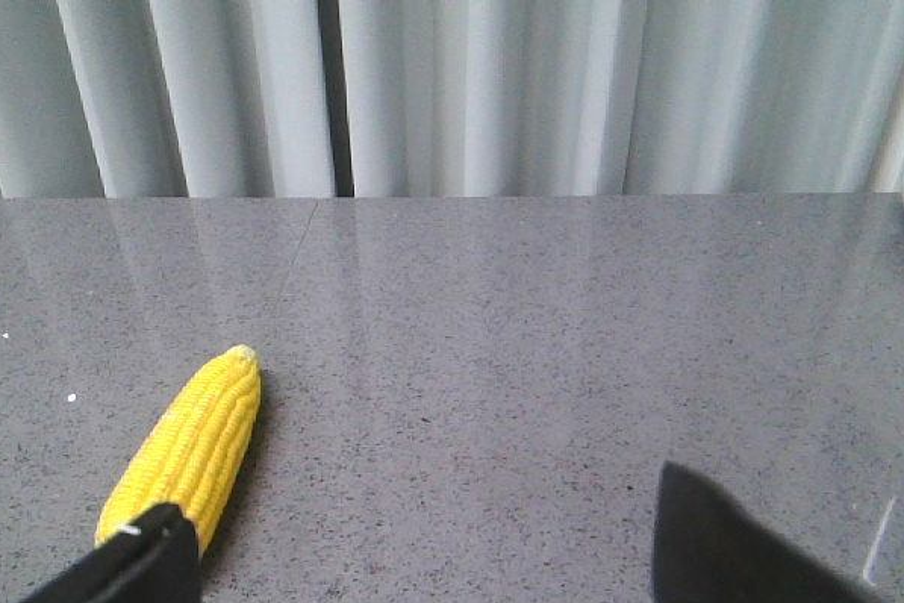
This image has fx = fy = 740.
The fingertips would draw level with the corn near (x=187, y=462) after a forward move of 22cm.
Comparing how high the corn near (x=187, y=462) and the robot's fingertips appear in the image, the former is higher.
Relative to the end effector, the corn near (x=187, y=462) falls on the left.
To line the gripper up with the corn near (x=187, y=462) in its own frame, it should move 12cm to the left and 11cm down.
